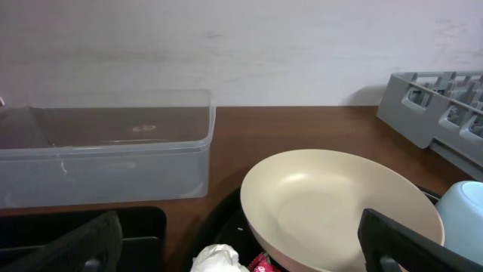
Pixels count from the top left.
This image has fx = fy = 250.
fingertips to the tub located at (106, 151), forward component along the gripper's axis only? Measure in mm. 168 mm
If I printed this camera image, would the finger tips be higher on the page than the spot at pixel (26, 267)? yes
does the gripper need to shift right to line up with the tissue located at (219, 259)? no
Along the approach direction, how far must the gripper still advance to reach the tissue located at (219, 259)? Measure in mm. 72 mm
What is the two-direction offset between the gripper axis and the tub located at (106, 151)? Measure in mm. left 153 mm, down 63 mm
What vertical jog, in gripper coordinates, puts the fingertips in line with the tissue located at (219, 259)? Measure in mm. down 116 mm
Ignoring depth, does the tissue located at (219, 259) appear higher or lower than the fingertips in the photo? lower
